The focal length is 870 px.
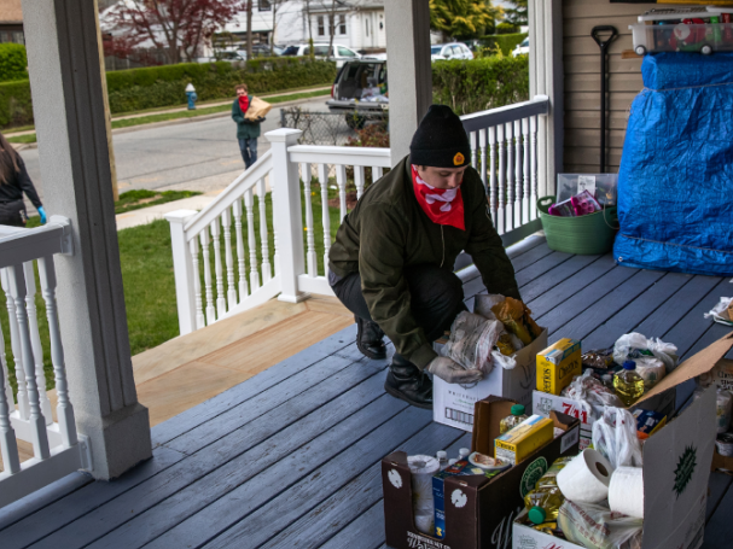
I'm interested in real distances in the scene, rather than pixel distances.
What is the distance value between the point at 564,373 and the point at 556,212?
2860 millimetres

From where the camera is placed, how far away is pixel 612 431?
7.09 feet

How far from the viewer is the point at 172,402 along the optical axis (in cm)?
369

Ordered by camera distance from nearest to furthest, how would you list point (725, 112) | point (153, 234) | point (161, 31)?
point (725, 112) → point (153, 234) → point (161, 31)

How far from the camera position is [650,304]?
4.47 m

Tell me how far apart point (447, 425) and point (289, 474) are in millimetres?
651

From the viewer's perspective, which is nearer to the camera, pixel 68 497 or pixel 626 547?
pixel 626 547

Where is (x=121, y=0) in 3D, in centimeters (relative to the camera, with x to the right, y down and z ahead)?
(-673, -753, 2363)

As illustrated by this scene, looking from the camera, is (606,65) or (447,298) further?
(606,65)

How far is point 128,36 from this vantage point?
23898mm

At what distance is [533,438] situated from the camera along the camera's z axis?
8.00ft

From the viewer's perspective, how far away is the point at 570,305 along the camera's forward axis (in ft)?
14.8

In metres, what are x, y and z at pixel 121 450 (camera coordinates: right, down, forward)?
(-0.83, 0.60, 2.97)

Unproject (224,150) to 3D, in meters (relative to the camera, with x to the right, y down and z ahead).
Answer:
(-2.56, -2.23, 15.55)

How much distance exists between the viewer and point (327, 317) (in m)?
4.68

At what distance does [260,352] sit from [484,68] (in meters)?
7.23

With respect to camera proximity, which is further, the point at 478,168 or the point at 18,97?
the point at 18,97

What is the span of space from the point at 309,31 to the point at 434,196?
3248 cm

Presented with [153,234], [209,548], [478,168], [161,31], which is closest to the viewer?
[209,548]

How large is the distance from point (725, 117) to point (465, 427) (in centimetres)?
263

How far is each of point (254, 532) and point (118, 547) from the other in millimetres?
391

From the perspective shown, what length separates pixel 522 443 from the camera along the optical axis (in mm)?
2388

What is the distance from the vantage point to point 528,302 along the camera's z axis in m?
4.58
